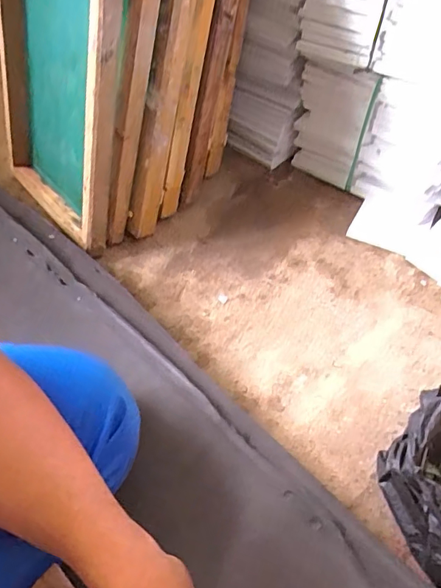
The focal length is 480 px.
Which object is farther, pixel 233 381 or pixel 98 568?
pixel 233 381

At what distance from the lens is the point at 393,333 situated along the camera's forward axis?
0.662 metres

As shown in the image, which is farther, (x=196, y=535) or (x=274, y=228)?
(x=274, y=228)

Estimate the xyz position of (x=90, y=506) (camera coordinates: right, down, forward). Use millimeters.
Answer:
(-92, 152, 330)

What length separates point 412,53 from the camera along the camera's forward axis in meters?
0.614

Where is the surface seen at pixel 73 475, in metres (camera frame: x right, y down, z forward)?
(-0.107, 0.133, 0.339)

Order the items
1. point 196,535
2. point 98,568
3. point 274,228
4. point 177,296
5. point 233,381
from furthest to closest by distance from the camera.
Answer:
point 274,228 → point 177,296 → point 233,381 → point 196,535 → point 98,568

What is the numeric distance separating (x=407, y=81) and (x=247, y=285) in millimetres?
343

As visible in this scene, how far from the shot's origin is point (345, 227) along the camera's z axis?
2.601 feet

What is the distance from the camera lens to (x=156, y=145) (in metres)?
0.702

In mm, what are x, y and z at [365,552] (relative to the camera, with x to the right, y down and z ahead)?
(136, 242, 426)

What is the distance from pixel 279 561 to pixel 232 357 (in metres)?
0.284

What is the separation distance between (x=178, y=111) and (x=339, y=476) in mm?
544

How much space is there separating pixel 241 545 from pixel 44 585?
0.182m

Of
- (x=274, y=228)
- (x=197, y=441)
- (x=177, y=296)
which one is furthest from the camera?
(x=274, y=228)

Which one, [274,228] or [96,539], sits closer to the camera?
[96,539]

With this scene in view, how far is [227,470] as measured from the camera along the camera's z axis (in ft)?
1.575

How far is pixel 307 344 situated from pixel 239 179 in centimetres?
37.5

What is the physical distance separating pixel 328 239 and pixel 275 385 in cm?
27.6

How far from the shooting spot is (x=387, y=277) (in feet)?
2.366

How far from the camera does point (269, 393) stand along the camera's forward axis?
2.036 ft

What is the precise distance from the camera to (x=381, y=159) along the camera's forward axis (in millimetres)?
752

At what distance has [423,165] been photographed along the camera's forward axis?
0.716 metres
